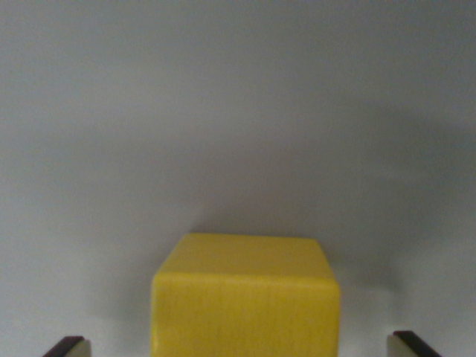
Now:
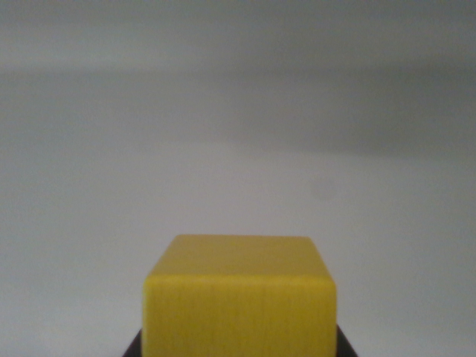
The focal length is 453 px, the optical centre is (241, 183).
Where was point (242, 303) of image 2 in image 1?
moved
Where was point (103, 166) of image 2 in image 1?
out of view
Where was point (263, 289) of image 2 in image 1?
moved
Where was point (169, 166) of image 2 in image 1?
[105, 128]
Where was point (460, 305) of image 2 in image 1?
out of view
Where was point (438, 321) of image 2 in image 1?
out of view
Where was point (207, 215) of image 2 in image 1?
[174, 216]
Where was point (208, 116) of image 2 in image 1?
[174, 34]
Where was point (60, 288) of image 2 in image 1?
out of view
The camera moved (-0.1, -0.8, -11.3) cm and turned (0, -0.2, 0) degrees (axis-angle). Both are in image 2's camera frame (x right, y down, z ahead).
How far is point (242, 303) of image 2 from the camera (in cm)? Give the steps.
In image 1: it moved, so can't triangulate
Depth ≈ 8.9 cm
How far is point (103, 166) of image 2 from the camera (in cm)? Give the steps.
In image 1: out of view, so can't triangulate
Depth ≈ 25.5 cm
